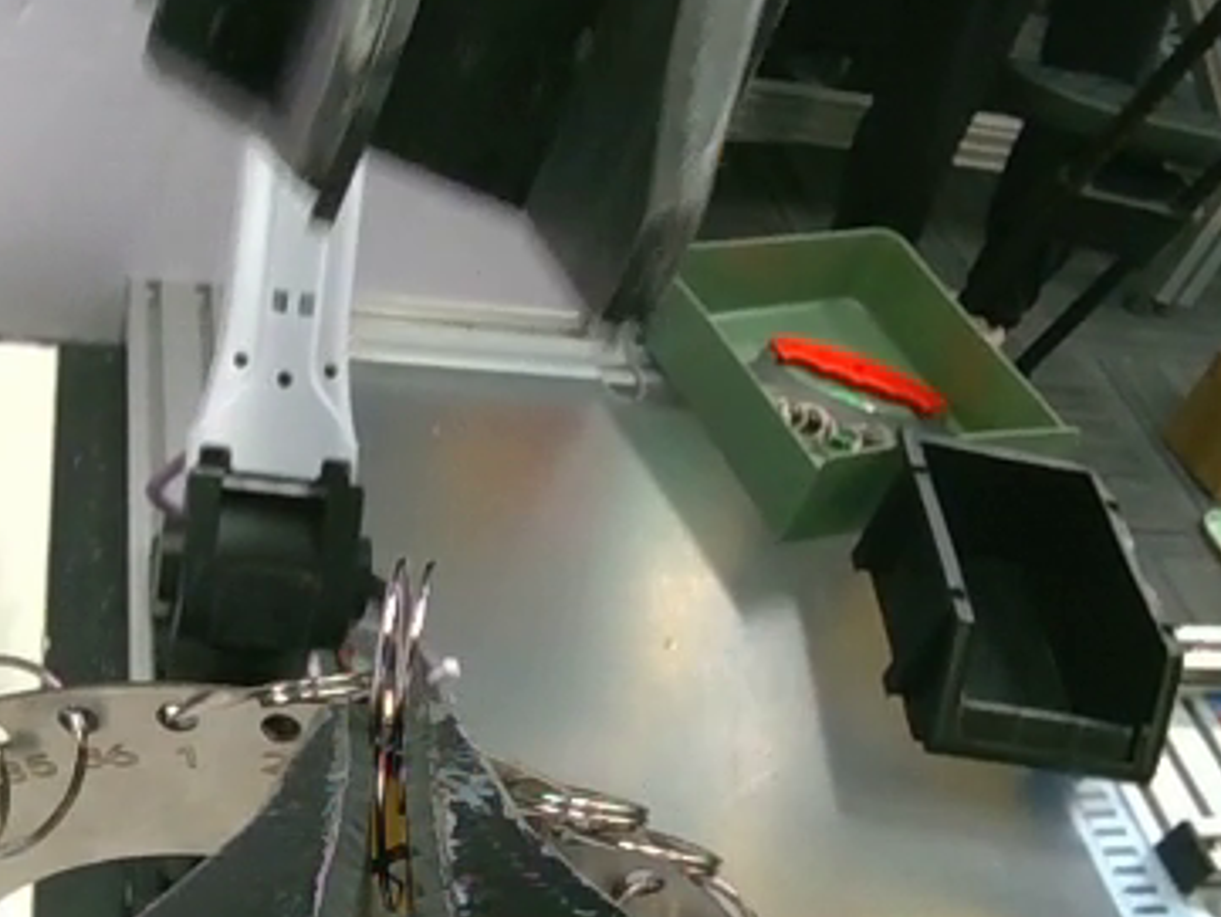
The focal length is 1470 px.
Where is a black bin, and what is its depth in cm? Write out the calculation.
Position in the image: (1029, 675)
Endpoints: (873, 586), (1164, 628)
Size in pixels = sqrt((1164 - 873)^2 + (628 - 586)^2) = 294 px
Physical size ≈ 14.1 cm
Depth = focal length * physical size / size in pixels = 1470 * 14.1 / 294 = 70.5 cm
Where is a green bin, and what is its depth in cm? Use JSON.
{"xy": [843, 289], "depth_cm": 98.3}
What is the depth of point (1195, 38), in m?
1.616
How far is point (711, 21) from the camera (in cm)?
14.3
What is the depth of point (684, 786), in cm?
68.9
